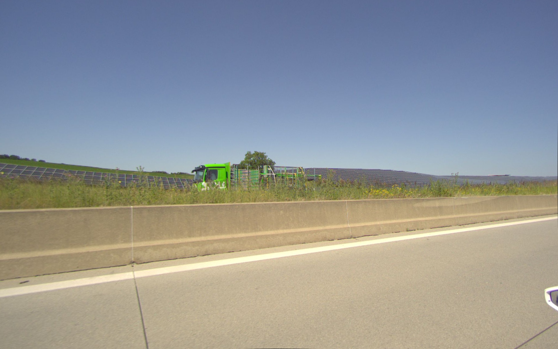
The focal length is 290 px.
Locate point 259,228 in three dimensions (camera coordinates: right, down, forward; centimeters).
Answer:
(-46, 107, 613)

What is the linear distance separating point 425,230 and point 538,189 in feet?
37.2

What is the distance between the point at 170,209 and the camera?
5299mm

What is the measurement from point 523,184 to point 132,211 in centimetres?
1713

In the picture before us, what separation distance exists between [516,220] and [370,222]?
6712 millimetres

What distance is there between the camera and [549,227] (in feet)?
29.8

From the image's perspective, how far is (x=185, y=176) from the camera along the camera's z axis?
2019 inches

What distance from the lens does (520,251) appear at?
5.96m

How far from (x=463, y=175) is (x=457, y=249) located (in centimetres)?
1073

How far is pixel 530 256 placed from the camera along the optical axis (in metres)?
5.68

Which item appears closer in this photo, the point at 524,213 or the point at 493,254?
the point at 493,254

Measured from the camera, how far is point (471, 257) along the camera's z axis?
5.58m

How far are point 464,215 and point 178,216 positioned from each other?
9.89 meters

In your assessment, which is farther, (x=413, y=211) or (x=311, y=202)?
(x=413, y=211)

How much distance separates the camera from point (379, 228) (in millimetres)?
7954

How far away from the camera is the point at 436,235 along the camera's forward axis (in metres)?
7.52

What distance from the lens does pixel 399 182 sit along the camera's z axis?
421 inches

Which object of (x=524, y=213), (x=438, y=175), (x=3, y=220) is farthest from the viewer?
(x=524, y=213)

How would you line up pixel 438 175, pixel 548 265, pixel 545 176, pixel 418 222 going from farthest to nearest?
pixel 545 176 → pixel 438 175 → pixel 418 222 → pixel 548 265

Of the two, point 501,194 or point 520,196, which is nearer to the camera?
point 501,194

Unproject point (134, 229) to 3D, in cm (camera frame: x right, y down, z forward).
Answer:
(-254, 88, 495)

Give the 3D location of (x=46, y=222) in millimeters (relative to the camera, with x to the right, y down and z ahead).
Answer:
(-3574, 677, 4357)

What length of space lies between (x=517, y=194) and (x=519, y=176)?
4.60m
